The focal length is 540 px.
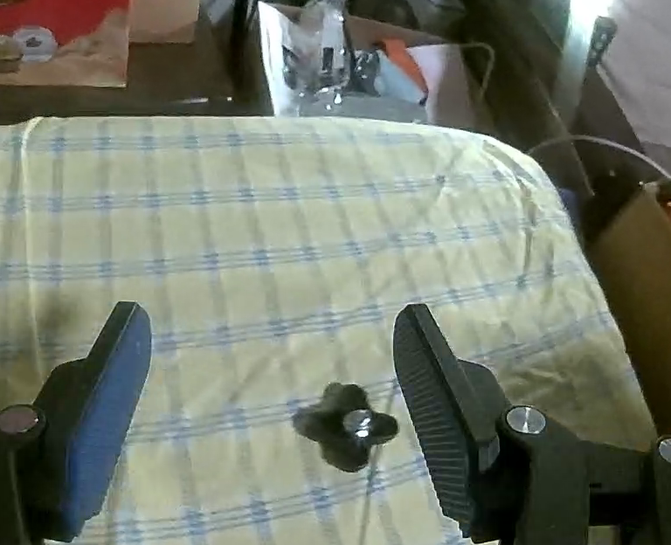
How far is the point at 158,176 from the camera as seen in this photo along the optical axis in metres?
0.317

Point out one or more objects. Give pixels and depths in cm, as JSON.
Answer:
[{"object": "table", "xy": [188, 227], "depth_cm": 30.5}]

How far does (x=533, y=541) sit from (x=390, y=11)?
1.041 m

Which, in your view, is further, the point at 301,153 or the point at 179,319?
the point at 301,153

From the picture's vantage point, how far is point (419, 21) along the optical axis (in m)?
0.866

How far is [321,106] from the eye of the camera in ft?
1.986

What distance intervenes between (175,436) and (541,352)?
22.5cm

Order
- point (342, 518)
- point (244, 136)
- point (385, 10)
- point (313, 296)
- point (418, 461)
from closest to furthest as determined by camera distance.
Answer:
point (342, 518) < point (418, 461) < point (313, 296) < point (244, 136) < point (385, 10)

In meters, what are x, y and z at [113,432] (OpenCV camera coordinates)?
(-0.040, 0.031, 0.092)

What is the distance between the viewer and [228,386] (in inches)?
10.27

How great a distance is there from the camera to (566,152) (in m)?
0.574

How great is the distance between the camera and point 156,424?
239mm

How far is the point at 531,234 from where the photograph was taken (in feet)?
1.261

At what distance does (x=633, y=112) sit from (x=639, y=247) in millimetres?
635

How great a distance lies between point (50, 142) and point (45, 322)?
0.421 ft

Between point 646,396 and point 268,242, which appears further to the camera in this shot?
point 646,396

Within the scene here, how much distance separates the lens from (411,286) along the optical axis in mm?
328

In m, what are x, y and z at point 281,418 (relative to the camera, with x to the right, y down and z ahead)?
(-0.025, 0.073, 0.260)
